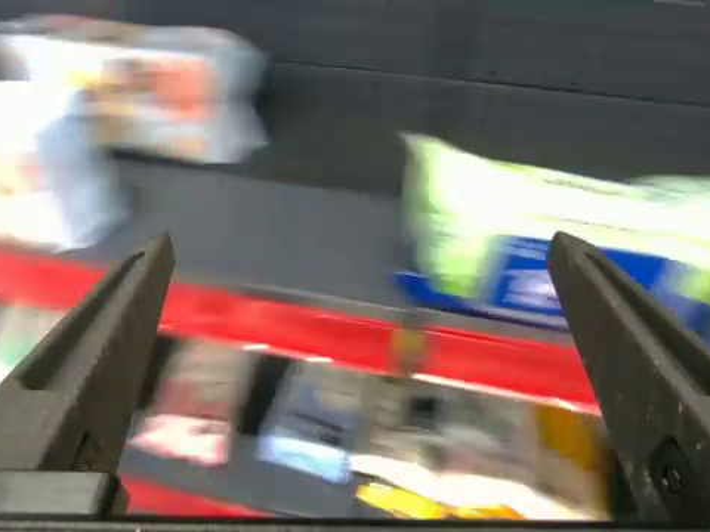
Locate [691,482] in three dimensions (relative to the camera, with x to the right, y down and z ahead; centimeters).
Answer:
(5.2, 3.4, 8.1)

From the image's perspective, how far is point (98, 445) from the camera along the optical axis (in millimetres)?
84

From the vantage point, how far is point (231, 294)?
348 millimetres

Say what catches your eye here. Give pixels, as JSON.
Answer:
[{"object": "green-and-blue pack", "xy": [559, 222]}]

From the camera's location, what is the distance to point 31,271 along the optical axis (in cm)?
37.2

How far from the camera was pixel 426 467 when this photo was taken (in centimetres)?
64.2

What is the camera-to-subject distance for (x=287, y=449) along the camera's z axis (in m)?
0.66

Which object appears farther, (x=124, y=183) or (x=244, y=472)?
(x=244, y=472)

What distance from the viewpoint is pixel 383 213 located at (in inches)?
16.83

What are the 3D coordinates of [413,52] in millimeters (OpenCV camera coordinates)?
(60, -223, 523)

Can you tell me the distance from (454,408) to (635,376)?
0.58 m

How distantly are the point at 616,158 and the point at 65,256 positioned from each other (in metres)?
0.53

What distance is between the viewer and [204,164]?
46.8cm

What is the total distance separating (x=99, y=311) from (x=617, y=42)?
1.782ft

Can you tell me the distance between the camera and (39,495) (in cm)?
6.1

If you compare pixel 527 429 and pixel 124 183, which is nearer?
pixel 124 183

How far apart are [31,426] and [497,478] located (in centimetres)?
62.3

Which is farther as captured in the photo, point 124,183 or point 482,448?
point 482,448
